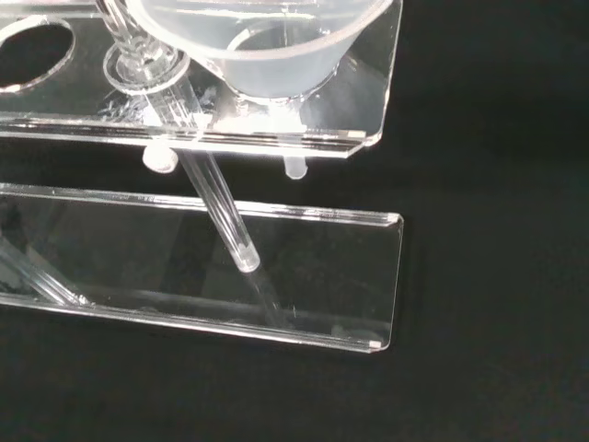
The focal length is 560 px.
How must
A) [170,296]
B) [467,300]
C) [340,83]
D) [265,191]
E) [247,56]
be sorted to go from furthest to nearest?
[265,191]
[170,296]
[467,300]
[340,83]
[247,56]

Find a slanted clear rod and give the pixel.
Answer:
(222, 207)

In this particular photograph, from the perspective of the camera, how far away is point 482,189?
0.38 m

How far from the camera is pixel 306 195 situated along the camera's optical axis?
0.40 m

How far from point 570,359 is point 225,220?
210mm

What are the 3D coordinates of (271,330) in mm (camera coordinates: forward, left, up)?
(352, 17, -68)

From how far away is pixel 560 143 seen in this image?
1.296 ft

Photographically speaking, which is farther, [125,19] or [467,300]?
[467,300]

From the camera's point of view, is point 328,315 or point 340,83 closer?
point 340,83

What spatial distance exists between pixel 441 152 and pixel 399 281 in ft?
0.35

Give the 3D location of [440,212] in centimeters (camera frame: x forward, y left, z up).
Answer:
(38.0, -9.6, 0.6)

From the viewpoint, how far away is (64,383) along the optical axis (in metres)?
0.35

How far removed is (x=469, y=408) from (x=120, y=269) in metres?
0.24

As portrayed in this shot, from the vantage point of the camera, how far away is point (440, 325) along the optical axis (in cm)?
33.9

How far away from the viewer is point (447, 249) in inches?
14.35

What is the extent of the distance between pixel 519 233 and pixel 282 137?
8.74 inches

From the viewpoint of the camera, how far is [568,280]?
0.34 metres

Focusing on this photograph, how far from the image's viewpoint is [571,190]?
37.4cm
